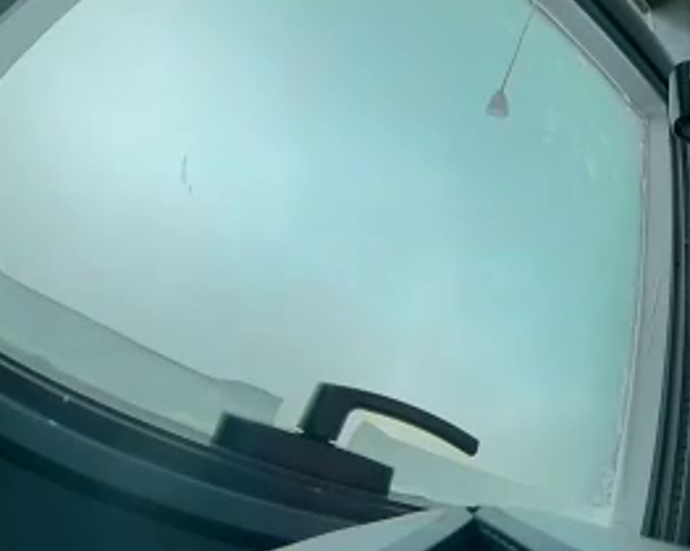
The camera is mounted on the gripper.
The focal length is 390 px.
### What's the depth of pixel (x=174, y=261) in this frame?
28.1 cm

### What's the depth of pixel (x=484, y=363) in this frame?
34.2 cm

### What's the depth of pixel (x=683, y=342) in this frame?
37.0 cm

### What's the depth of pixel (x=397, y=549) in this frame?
7.9 cm

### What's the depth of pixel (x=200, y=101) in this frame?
31.7 cm

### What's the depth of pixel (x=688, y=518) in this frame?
27.5 cm

